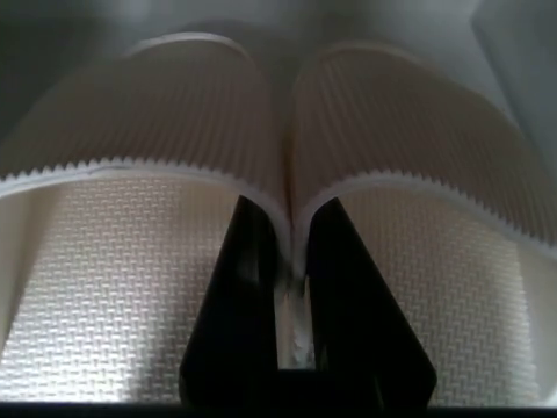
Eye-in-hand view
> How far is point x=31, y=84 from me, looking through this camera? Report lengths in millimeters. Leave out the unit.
235
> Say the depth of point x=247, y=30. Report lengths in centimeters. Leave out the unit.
24.5
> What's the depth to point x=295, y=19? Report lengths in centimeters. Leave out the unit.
24.6
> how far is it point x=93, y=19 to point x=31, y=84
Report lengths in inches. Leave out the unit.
2.3
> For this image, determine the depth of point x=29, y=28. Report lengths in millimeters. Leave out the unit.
232
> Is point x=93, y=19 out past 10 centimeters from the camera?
Yes.
